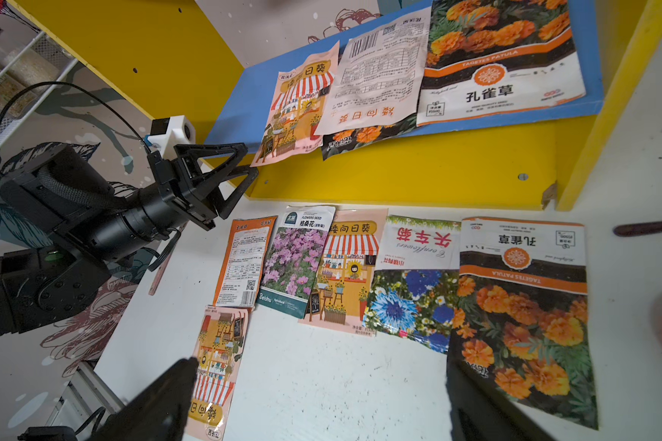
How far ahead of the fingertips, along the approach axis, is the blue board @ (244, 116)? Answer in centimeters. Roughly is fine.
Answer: The blue board @ (244, 116): 39 cm.
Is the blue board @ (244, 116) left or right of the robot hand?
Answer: Easy: left.
